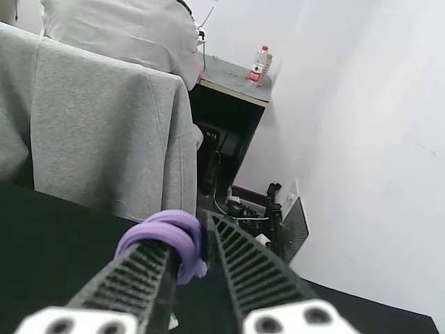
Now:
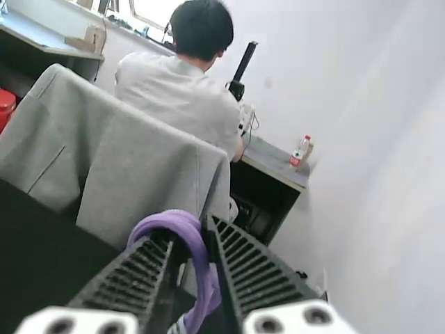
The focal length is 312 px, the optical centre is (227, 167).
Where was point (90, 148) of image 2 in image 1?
[23, 99]
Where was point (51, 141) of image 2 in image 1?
out of view
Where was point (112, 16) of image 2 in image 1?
out of view
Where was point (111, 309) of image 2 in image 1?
on the gripper
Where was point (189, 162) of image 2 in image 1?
[141, 96]
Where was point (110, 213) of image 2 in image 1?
[68, 166]
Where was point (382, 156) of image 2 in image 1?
[340, 56]
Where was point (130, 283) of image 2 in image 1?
on the gripper
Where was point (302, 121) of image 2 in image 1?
[256, 30]
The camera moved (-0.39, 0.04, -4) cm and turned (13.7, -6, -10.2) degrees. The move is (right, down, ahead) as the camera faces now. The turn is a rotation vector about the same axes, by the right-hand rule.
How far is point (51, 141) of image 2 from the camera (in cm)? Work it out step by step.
Same point in image 1: out of view, so can't triangulate
Estimated depth ~ 70.2 cm
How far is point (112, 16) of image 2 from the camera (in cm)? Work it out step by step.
Same point in image 1: out of view, so can't triangulate
Estimated depth ~ 233.8 cm
